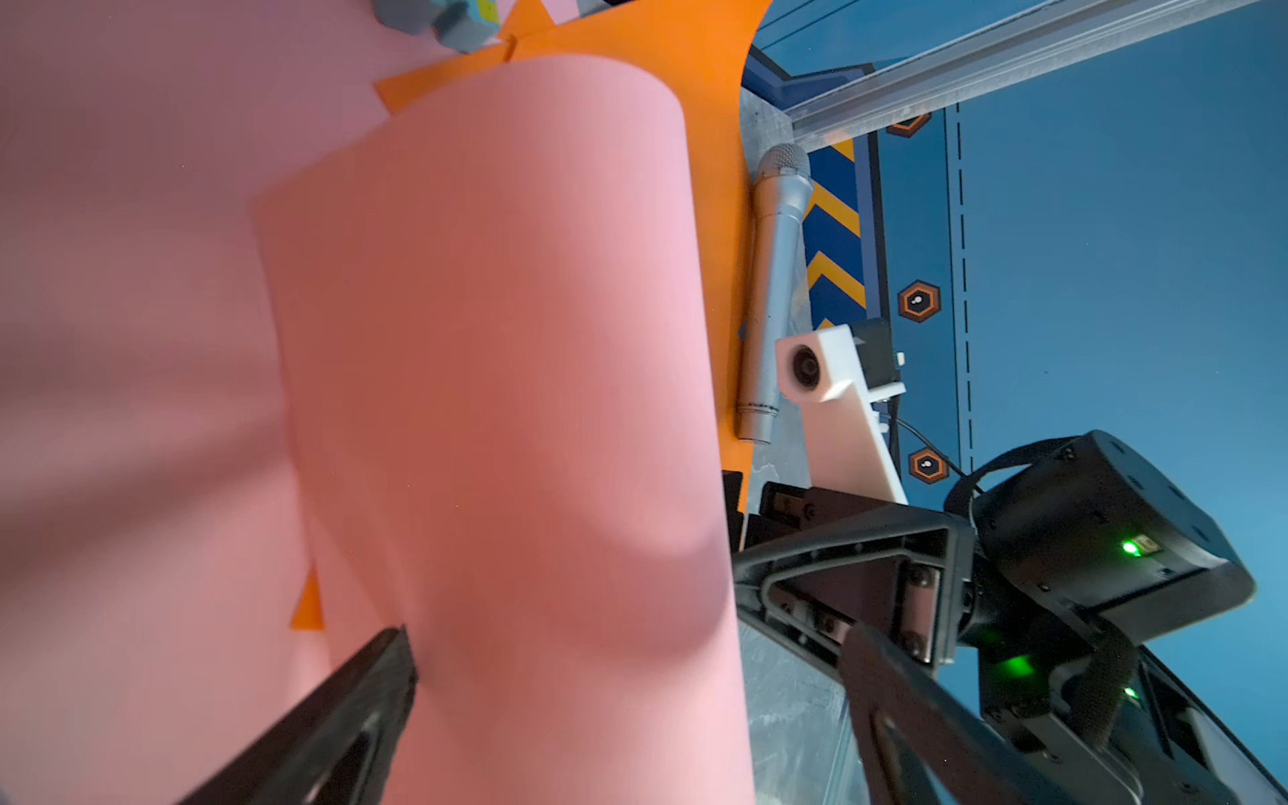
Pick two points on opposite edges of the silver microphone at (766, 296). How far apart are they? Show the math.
True size ≈ 22.7 cm
Edge pixels: (744, 439), (790, 144)
Size in pixels = √((790 - 744)² + (439 - 144)²) = 299 px
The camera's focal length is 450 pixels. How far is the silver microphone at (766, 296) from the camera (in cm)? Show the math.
Distance = focal length × true size / size in pixels = 450 × 22.7 / 299 = 34.2 cm
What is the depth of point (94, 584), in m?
0.094
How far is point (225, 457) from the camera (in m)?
0.111
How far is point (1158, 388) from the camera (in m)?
0.443
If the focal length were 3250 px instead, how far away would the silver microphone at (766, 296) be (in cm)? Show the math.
Distance = focal length × true size / size in pixels = 3250 × 22.7 / 299 = 246.7 cm
